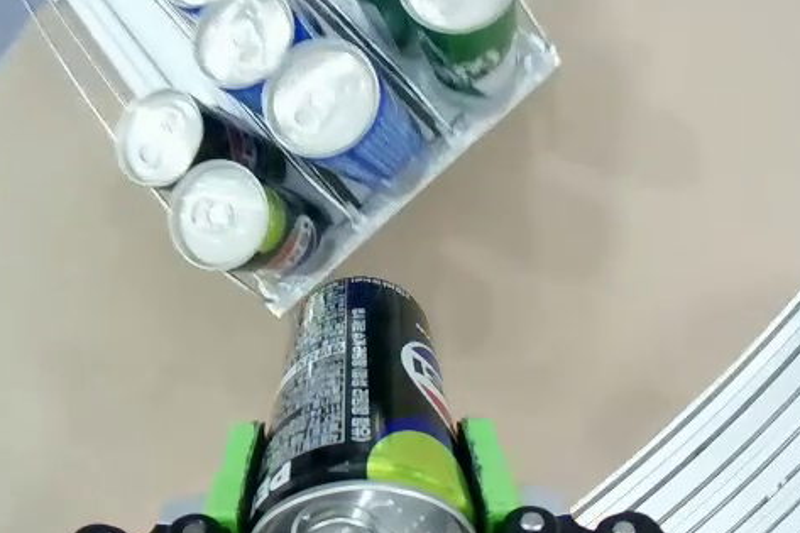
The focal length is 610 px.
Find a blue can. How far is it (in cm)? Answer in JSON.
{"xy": [334, 112], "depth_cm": 25.2}
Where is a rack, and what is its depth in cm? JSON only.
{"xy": [100, 10], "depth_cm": 45.3}
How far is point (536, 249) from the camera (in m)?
0.366
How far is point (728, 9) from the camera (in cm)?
33.7
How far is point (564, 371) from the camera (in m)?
0.360
